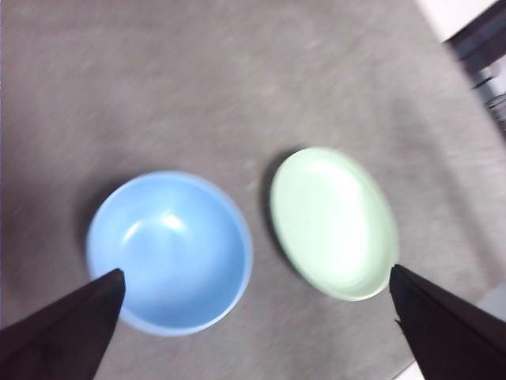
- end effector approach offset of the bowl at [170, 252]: 20.3 cm
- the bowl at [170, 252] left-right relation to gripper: Left
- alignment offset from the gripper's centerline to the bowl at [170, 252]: Left: 8.8 cm, then down: 10.9 cm
